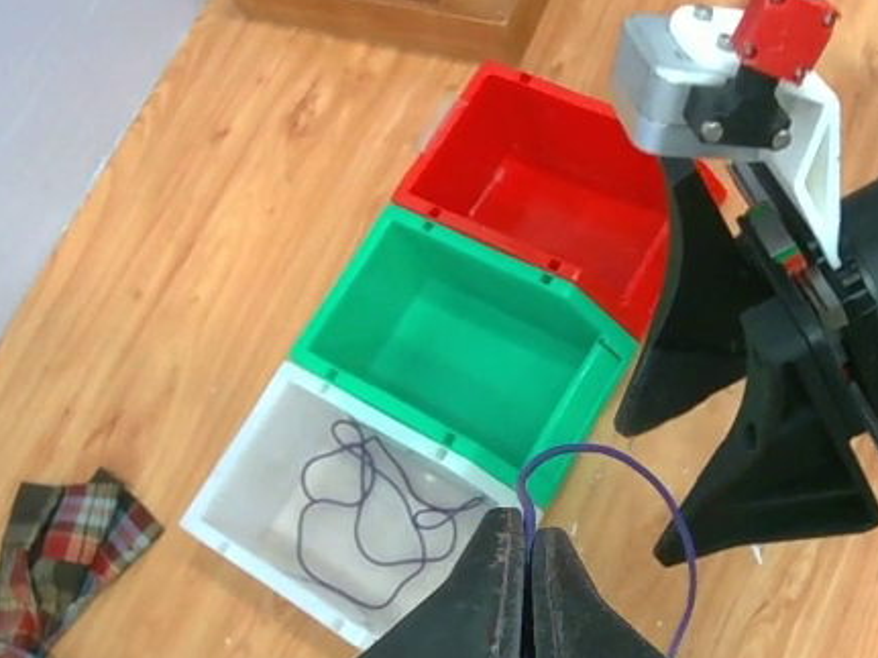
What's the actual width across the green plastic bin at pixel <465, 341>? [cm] 11.9 cm
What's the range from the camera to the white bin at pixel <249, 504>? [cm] 56.6 cm
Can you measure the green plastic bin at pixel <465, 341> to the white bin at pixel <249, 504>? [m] 0.180 m
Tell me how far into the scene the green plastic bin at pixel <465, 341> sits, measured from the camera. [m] 0.612 m
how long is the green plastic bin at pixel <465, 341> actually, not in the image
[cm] 18.2 cm
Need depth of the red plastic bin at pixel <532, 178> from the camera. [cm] 64.3 cm
